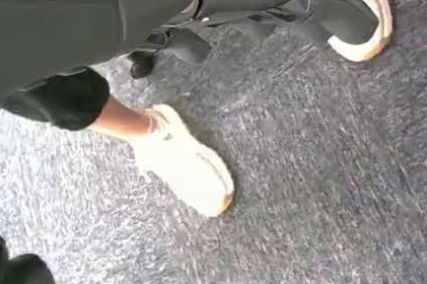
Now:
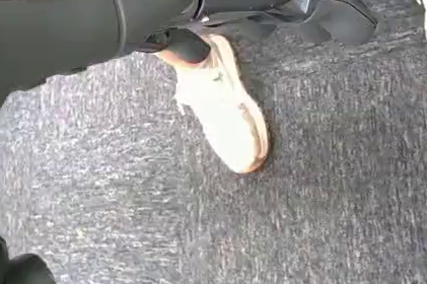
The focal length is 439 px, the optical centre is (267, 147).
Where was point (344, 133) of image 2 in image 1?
[291, 145]
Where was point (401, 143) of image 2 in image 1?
[340, 134]
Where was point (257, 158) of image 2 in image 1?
[226, 195]
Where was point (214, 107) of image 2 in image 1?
[174, 164]
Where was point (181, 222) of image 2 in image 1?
[180, 283]
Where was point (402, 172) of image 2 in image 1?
[350, 159]
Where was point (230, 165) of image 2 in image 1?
[206, 212]
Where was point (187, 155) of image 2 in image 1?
[167, 220]
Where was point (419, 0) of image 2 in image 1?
hidden
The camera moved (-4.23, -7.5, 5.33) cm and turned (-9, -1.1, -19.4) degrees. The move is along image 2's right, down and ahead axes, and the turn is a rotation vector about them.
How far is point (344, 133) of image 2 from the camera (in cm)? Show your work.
In image 1: (291, 145)
Lens distortion: small
With the camera's turn undone = (291, 145) rotated by (9, 1.1, 19.4) degrees = (311, 86)
Disparity in y = 86 − 133 = -47 px
Pixels from centre = 86 − 147 = -61 px
Depth = (focal length × move down − pixels from centre × move ahead) / disparity = (439 × (-7.5) − (-61) × 5.33) / (-47) = (-3292.5 − (-325.13)) / (-47) = -2967.37 / (-47) = 63.1 cm
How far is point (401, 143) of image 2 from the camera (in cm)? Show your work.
In image 1: (340, 134)
Lens distortion: small
With the camera's turn undone = (340, 134) rotated by (9, 1.1, 19.4) degrees = (361, 92)
Disparity in y = 92 − 143 = -51 px
Pixels from centre = 92 − 147 = -55 px
Depth = (focal length × move down − pixels from centre × move ahead) / disparity = (439 × (-7.5) − (-55) × 5.33) / (-51) = (-3292.5 − (-293.15)) / (-51) = -2999.35 / (-51) = 58.8 cm
